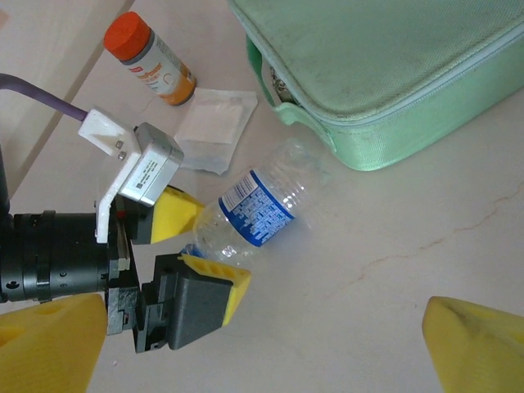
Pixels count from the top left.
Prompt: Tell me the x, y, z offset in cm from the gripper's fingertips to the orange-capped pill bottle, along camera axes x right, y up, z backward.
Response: (-12.4, 18.8, -26.7)

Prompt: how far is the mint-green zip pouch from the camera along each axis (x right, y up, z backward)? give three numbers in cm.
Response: (8.3, 8.1, -21.2)

